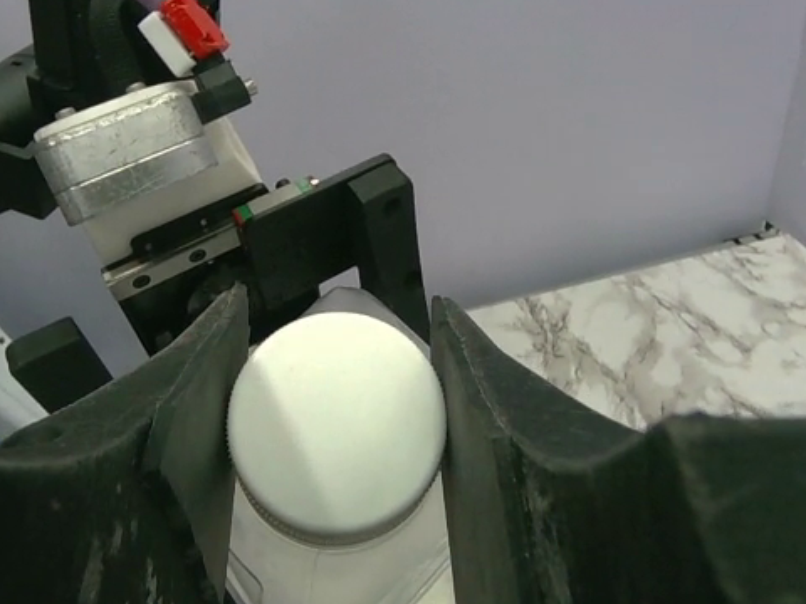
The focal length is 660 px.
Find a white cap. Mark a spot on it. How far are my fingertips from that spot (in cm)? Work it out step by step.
Where the fingertips would meet: at (348, 311), depth ~ 14.9 cm
White cap: at (338, 425), depth ~ 11.4 cm
Forward = object depth - fingertip depth = 11.4 - 14.9 = -3.5 cm
Right of the fingertips ~ 0.0 cm
Down from the fingertips ~ 1.5 cm
Distance = sqrt(forward**2 + right**2 + down**2) = sqrt((-3.5)**2 + 0.0**2 + 1.5**2) = 3.8 cm
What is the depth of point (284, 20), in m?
0.64
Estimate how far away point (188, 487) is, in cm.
9.5
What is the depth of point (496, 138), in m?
0.75
